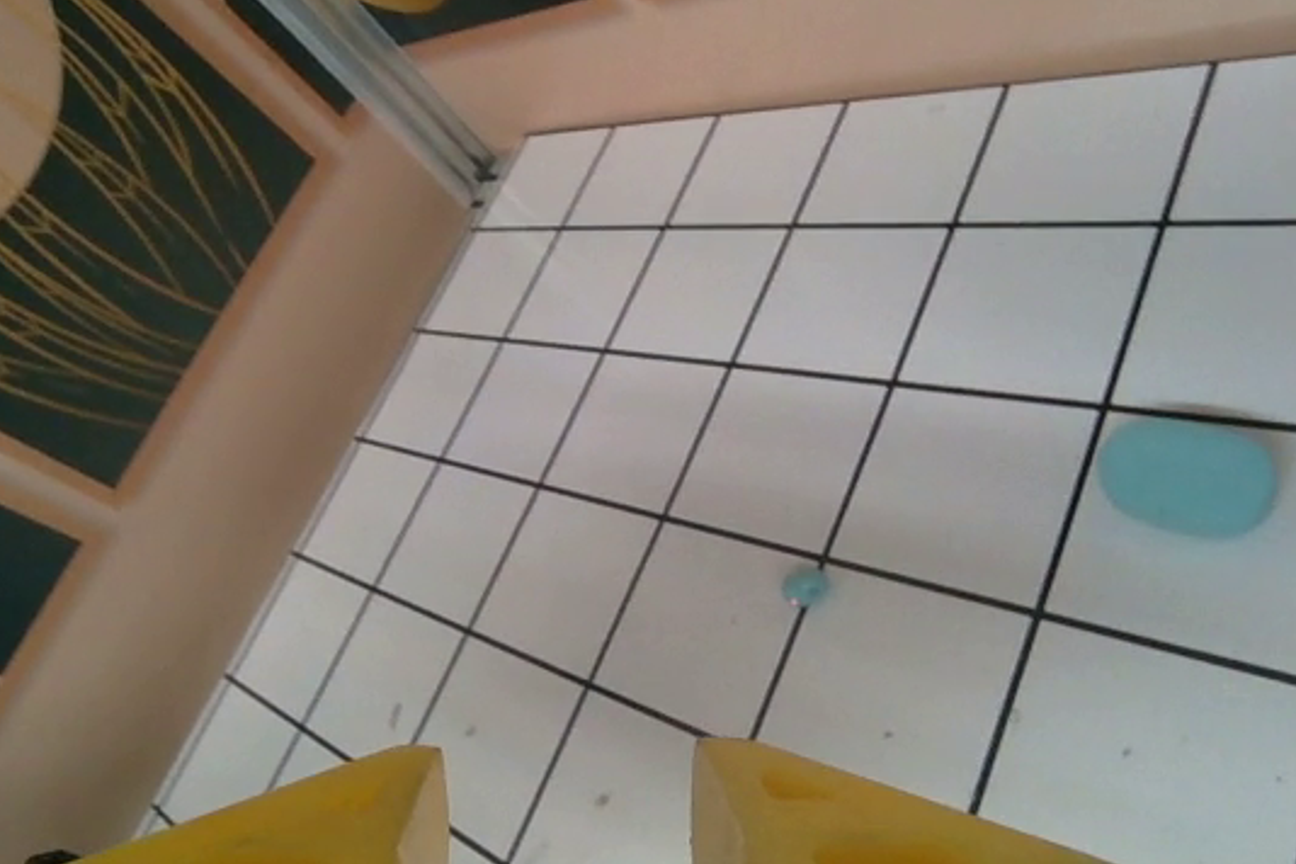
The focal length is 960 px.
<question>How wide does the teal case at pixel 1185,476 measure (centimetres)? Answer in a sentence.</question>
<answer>The width of the teal case at pixel 1185,476 is 4.5 centimetres.</answer>
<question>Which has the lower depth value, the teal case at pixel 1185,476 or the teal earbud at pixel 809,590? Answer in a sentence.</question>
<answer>Comparing the teal case at pixel 1185,476 with the teal earbud at pixel 809,590, the nearer to the camera is the teal case.</answer>
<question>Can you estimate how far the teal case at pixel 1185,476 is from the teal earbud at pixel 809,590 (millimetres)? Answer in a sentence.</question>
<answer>The distance of the teal earbud at pixel 809,590 from the teal case at pixel 1185,476 is about 162 millimetres.</answer>
